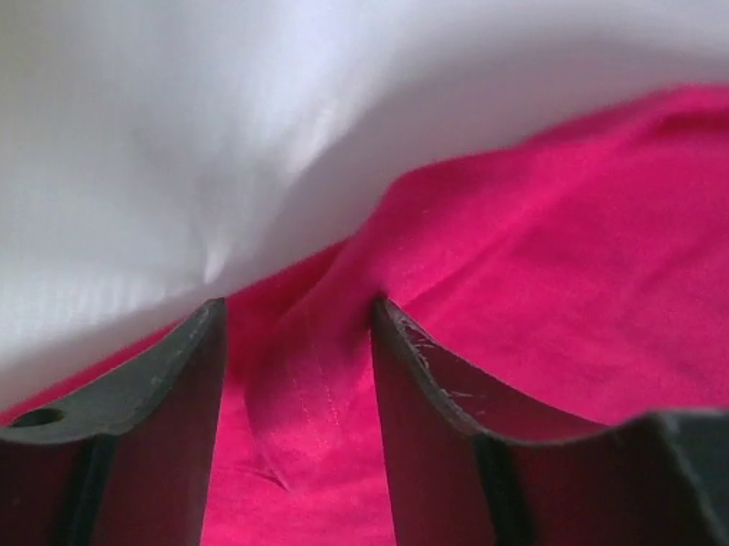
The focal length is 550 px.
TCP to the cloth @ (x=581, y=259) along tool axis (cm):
3.1
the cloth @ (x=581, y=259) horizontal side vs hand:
right
